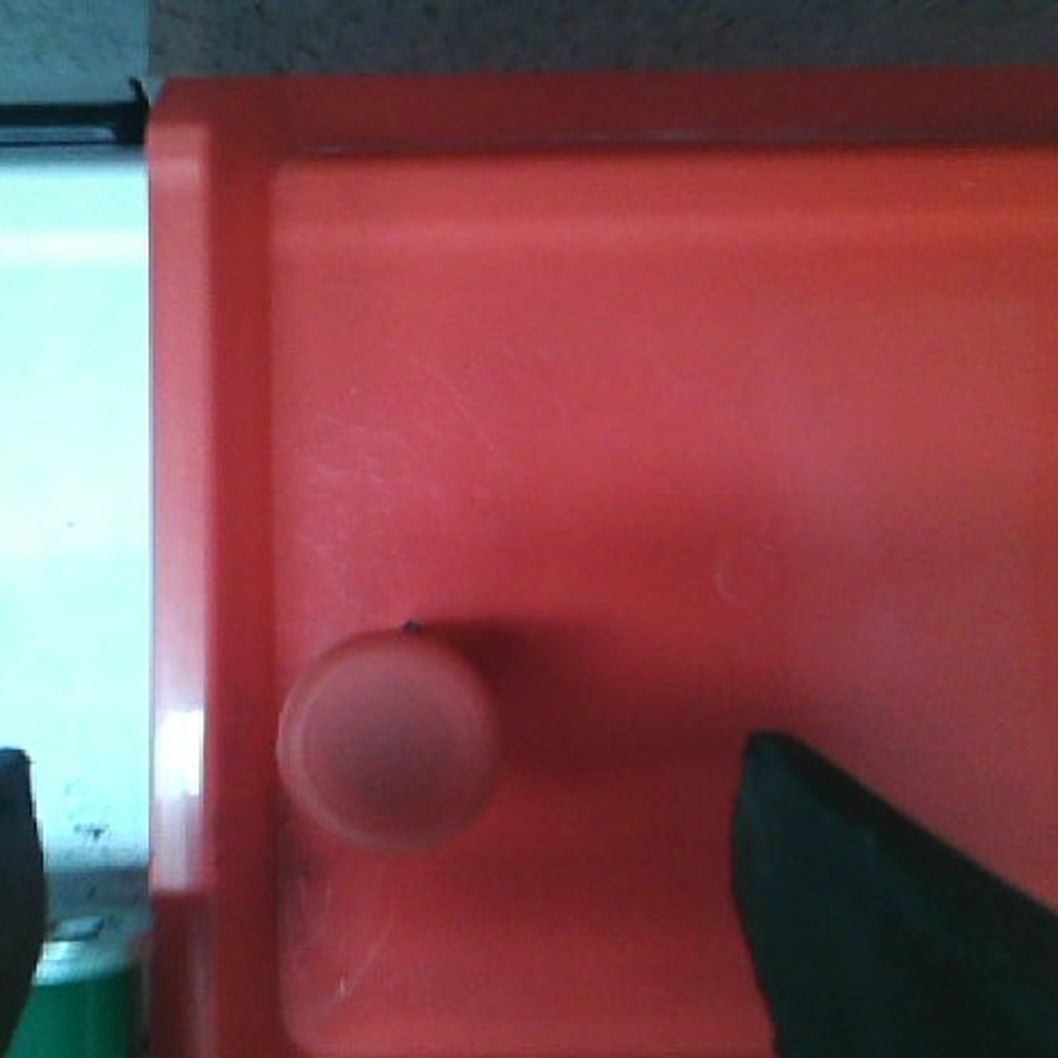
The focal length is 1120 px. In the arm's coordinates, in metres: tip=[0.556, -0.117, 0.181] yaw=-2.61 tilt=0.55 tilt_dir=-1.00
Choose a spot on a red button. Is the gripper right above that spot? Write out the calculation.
Red button: pixel (387, 736)
Going straight down, the gripper lands at: (419, 797)
Gap right in the picture ≈ -0.006 m
Gap up in the picture ≈ 0.010 m
Picture right, in the arm's axes = (cos(yaw), sin(yaw)) = (cos(-2.61), sin(-2.61)) = (-0.862, -0.507)
Picture up, in the arm's axes = (-sin(yaw), cos(yaw)) = (0.507, -0.862)
Move = gap right × picture right + gap up × picture up = -0.006 × (-0.862, -0.507) + 0.010 × (0.507, -0.862) = (0.010, -0.006) m
New position = tip + move = (0.556, -0.117) + (0.010, -0.006) = (0.566, -0.123) m
Distance to move = √(0.010² + (-0.006)²) = 0.012 m
Lined up (within 0.02 m)? 0.012 < 0.02, so yes
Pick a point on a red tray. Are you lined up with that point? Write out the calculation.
Red tray: pixel (688, 343)
Going straight down, the gripper lands at: (419, 797)
Gap right in the picture ≈ 0.067 m
Gap up in the picture ≈ 0.103 m
Picture right, in the arm's axes = (cos(yaw), sin(yaw)) = (cos(-2.61), sin(-2.61)) = (-0.862, -0.507)
Picture up, in the arm's axes = (-sin(yaw), cos(yaw)) = (0.507, -0.862)
Move = gap right × picture right + gap up × picture up = 0.067 × (-0.862, -0.507) + 0.103 × (0.507, -0.862) = (-0.006, -0.123) m
New position = tip + move = (0.556, -0.117) + (-0.006, -0.123) = (0.550, -0.240) m
Distance to move = √((-0.006)² + (-0.123)²) = 0.123 m
Lined up (within 0.02 m)? 0.123 ≥ 0.02, so no
